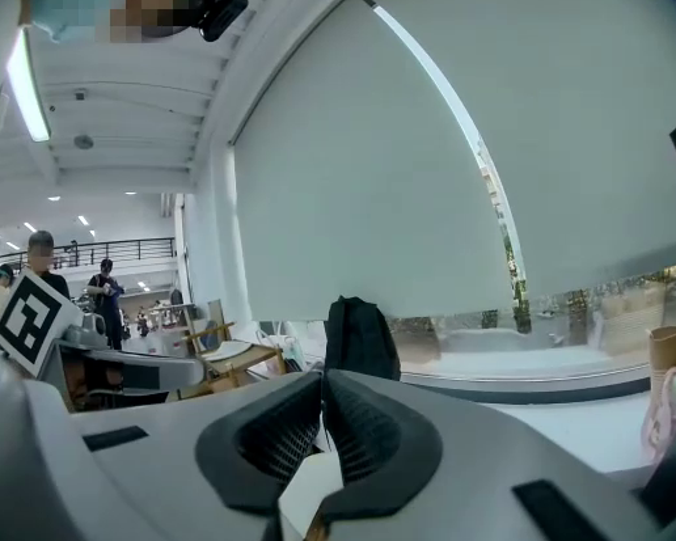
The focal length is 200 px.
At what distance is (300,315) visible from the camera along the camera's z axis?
113.4cm

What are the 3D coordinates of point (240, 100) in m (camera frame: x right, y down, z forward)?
(-0.816, -1.464, 1.264)

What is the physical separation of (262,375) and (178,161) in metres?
2.799

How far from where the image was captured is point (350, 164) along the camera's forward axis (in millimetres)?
797

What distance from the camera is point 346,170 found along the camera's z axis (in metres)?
0.817

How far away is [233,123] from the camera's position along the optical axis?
1469mm

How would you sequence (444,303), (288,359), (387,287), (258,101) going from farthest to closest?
(258,101) > (288,359) > (387,287) > (444,303)

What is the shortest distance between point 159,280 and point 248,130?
718.6 cm

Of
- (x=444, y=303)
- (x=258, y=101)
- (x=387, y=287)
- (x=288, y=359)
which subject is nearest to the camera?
(x=444, y=303)

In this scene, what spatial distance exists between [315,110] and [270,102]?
1.955 ft

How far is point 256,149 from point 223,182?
53.9 centimetres

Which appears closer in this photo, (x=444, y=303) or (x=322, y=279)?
(x=444, y=303)

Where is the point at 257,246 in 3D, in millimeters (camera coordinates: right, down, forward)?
(-600, -177, 1400)

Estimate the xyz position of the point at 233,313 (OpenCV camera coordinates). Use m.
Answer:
(-0.871, 0.364, 1.511)

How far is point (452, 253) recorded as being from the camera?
1.937 ft

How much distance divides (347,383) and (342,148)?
94.3 cm

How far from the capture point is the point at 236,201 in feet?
5.324

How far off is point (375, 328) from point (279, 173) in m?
1.058

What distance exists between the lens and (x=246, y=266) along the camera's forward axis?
5.115ft

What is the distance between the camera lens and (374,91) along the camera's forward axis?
2.162ft

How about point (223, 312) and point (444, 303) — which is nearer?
point (444, 303)

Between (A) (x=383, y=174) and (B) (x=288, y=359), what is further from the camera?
(B) (x=288, y=359)

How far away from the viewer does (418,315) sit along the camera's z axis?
691mm
